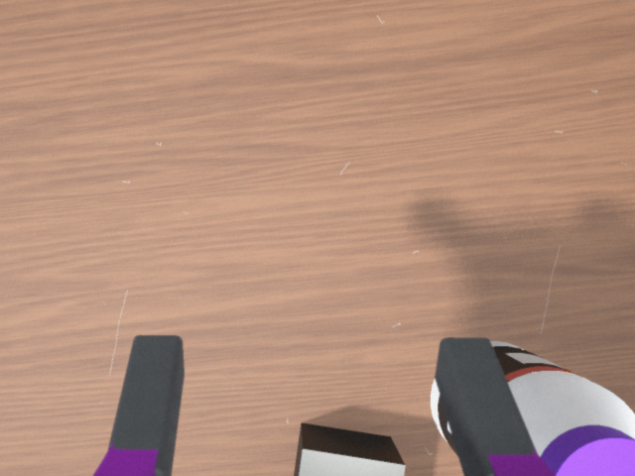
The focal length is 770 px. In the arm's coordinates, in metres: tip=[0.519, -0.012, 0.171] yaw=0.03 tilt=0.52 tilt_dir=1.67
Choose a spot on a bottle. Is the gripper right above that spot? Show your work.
Bottle: at (567, 418)
Spot straight below the gripper: (299, 298)
Offset right in the picture: about 0.068 m
Offset up in the picture: about -0.023 m
Picture right, in the arm's axes = (cos(yaw), sin(yaw)) = (cos(0.03), sin(0.03)) = (1.000, 0.030)
Picture up, in the arm's axes = (-sin(yaw), cos(yaw)) = (-0.030, 1.000)
Move = offset right * picture right + offset up * picture up = 0.068 * (1.000, 0.030) + (-0.023) * (-0.030, 1.000) = (0.069, -0.021) m
Goal = tip + move = (0.519, -0.012) + (0.069, -0.021) = (0.588, -0.033) m
Distance to move = sqrt(0.069^2 + (-0.021)^2) = 0.072 m
Lined up (within 0.02 m)? 0.072 >= 0.02, so no
